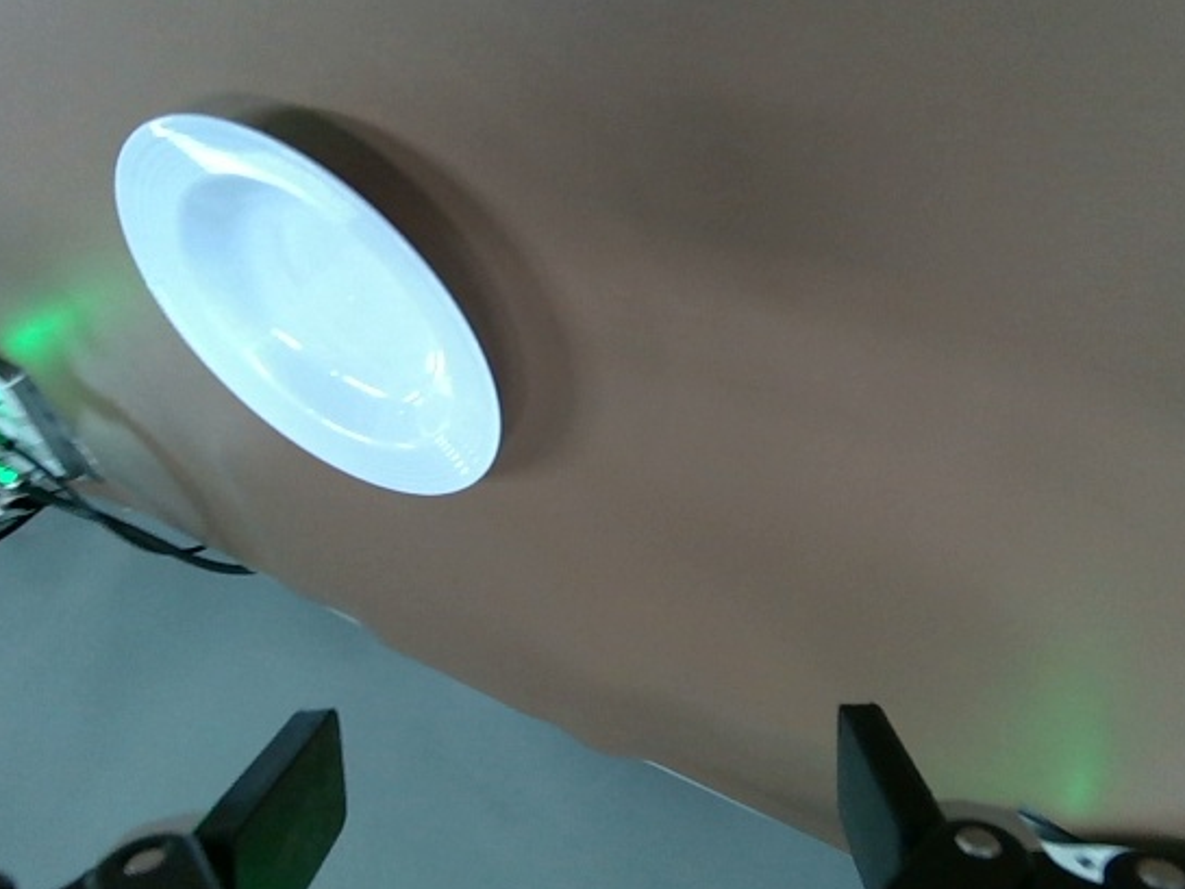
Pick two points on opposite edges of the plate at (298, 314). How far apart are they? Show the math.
True size ~ 21.4 cm
Opposite edges: (135, 132), (481, 477)
Size in the image = sqrt((481 - 135)**2 + (477 - 132)**2) = 489 px
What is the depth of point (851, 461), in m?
0.34
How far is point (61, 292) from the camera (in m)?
0.59
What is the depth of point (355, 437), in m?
0.47
